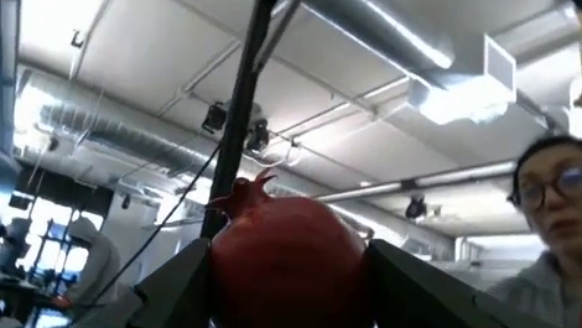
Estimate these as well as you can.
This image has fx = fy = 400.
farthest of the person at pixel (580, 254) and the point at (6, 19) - the point at (6, 19)
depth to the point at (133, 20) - 262 centimeters
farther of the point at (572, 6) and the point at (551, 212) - the point at (572, 6)
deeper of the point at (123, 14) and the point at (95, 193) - the point at (95, 193)
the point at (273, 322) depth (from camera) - 9 centimeters
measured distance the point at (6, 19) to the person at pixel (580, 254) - 232 centimeters
